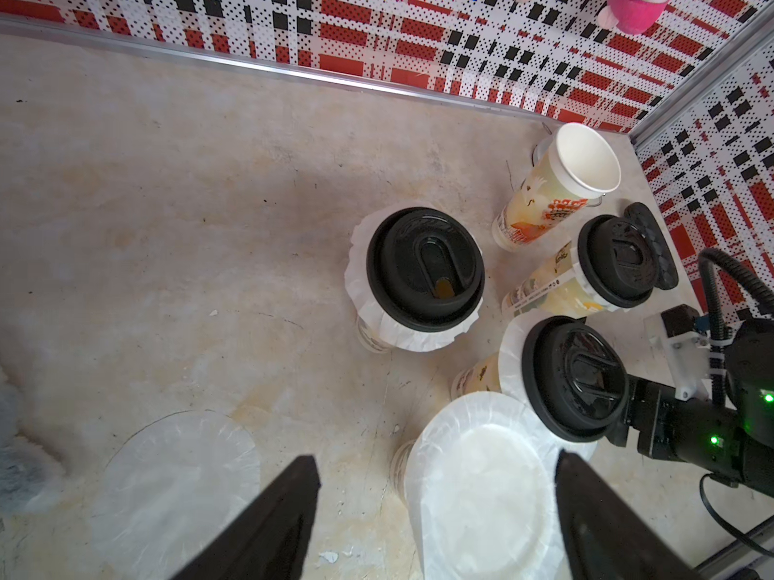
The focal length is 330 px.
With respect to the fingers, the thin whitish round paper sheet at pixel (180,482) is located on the left.
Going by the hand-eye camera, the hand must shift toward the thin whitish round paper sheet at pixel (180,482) down.
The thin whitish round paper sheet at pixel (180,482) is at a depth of 282 mm.
